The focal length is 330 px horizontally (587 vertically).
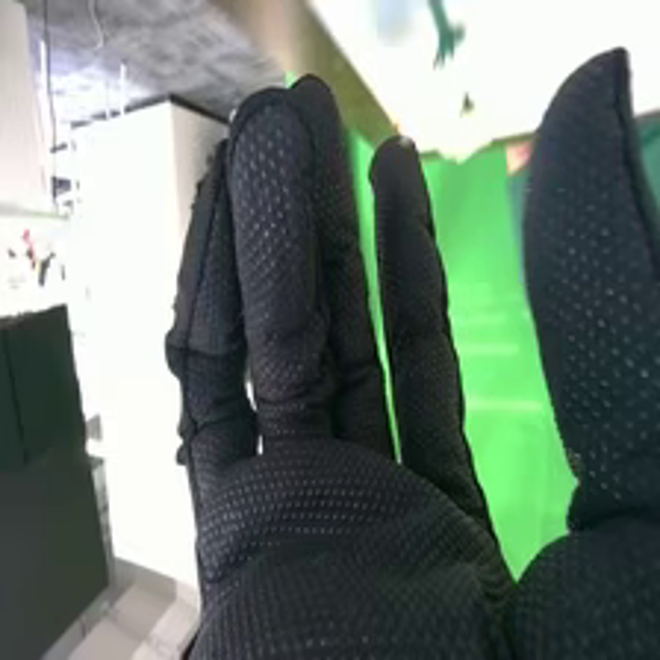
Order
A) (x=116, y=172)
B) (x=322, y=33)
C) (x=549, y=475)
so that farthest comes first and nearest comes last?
1. (x=116, y=172)
2. (x=549, y=475)
3. (x=322, y=33)

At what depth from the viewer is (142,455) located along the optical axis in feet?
6.850

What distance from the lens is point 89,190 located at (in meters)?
2.035

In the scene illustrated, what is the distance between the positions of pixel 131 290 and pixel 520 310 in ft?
6.756

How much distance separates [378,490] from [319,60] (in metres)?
0.106

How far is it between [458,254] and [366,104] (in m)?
0.971

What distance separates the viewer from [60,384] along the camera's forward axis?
642 millimetres

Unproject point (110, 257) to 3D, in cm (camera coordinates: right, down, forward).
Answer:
(-136.9, -23.9, 202.7)

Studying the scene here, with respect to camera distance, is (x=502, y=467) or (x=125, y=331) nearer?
(x=502, y=467)

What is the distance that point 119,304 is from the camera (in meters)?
2.036

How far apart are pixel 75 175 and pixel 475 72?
8.466ft

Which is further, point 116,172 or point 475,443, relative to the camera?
point 116,172

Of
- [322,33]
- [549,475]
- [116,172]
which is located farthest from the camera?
[116,172]

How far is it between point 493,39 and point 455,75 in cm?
2.8

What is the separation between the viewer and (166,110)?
1875mm

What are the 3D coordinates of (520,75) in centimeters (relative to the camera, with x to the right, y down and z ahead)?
(8.9, -6.8, 15.8)

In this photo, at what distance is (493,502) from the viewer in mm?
1076

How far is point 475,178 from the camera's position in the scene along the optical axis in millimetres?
1052

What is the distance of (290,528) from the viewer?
76 millimetres

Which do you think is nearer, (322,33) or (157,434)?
(322,33)

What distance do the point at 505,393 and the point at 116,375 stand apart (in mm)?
2176

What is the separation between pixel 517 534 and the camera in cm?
106.6

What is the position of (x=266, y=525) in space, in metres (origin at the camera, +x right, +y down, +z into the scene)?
(-0.015, 0.026, 0.077)
